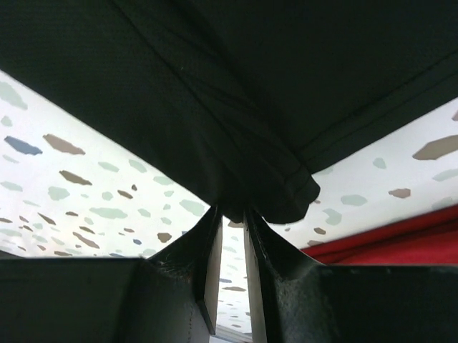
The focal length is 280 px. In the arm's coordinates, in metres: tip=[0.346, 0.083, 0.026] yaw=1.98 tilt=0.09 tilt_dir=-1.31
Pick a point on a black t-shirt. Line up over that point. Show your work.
Black t-shirt: pixel (250, 86)
Going straight down, the gripper lands at: (233, 199)
Error right in the picture ≈ 0.005 m
Error up in the picture ≈ 0.065 m
Picture right, in the arm's axes = (cos(yaw), sin(yaw)) = (cos(1.98), sin(1.98)) = (-0.398, 0.917)
Picture up, in the arm's axes = (-sin(yaw), cos(yaw)) = (-0.917, -0.398)
Move = error right × picture right + error up × picture up = 0.005 × (-0.398, 0.917) + 0.065 × (-0.917, -0.398) = (-0.062, -0.021) m
Target = tip + move = (0.346, 0.083) + (-0.062, -0.021) = (0.284, 0.062) m
Distance to move = √((-0.062)² + (-0.021)²) = 0.065 m
Lined up before the move (within 0.02 m)? 0.065 ≥ 0.02, so no
